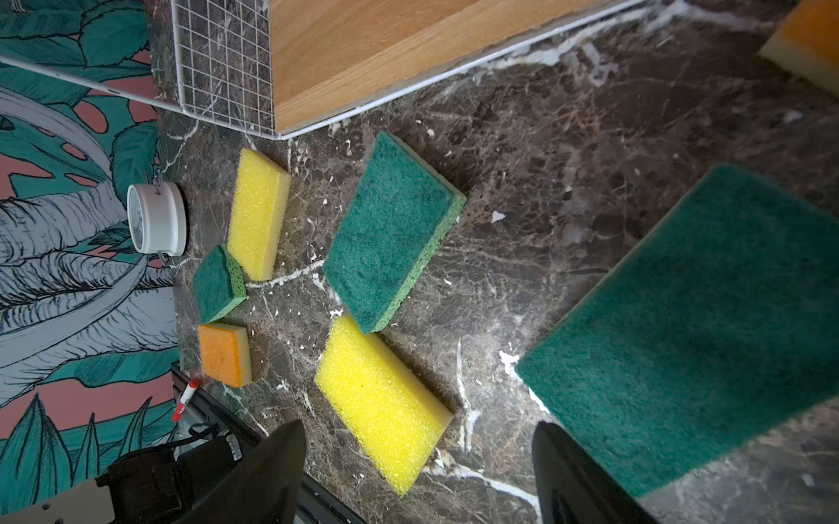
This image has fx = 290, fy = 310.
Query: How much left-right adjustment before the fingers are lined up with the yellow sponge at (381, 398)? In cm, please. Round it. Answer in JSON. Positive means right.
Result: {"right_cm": -2}
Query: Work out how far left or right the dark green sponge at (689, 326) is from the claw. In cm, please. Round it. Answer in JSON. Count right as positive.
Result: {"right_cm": 10}
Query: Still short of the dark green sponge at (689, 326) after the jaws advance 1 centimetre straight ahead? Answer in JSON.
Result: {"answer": true}
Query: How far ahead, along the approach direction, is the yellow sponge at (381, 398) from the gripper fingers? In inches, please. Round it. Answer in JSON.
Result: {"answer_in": 4}
